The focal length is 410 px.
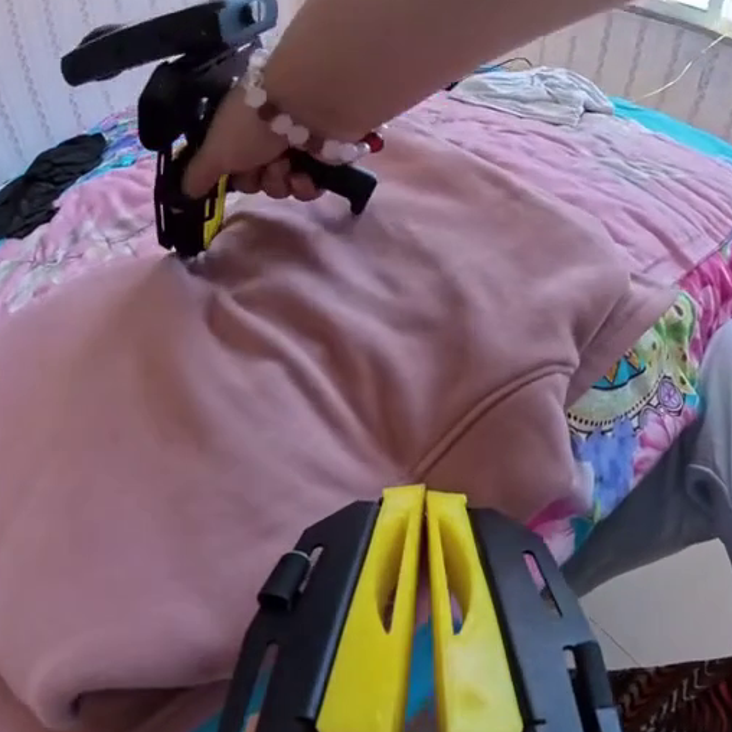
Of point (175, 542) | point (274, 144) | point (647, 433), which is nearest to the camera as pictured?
point (175, 542)

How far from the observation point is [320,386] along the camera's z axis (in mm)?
200

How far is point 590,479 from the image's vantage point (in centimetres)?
22.2

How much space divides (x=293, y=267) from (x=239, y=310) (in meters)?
0.04

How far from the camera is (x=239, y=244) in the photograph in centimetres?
26.4

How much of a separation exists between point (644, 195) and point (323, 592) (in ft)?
1.73

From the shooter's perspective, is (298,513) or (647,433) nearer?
(298,513)

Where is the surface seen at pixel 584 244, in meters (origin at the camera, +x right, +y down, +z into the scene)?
(0.133, -0.085, 0.237)

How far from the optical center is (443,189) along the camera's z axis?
10.99 inches

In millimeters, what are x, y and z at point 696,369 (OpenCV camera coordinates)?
(303, -18, 304)

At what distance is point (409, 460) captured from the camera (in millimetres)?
187

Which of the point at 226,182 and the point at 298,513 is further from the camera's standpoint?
the point at 226,182

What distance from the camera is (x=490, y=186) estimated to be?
27.1 centimetres

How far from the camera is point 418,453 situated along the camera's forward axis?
0.19 metres

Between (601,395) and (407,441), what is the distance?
15.0cm

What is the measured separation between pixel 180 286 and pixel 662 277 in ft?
1.23

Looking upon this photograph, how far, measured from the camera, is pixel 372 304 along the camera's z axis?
0.738ft

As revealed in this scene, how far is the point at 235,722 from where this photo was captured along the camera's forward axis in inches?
1.98

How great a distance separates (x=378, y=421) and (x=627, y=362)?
198 mm

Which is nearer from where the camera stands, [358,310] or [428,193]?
[358,310]

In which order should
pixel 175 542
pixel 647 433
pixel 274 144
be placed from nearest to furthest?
pixel 175 542 < pixel 274 144 < pixel 647 433

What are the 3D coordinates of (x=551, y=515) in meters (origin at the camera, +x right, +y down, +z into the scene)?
(0.109, 0.084, 0.211)

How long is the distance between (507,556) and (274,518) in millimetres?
113
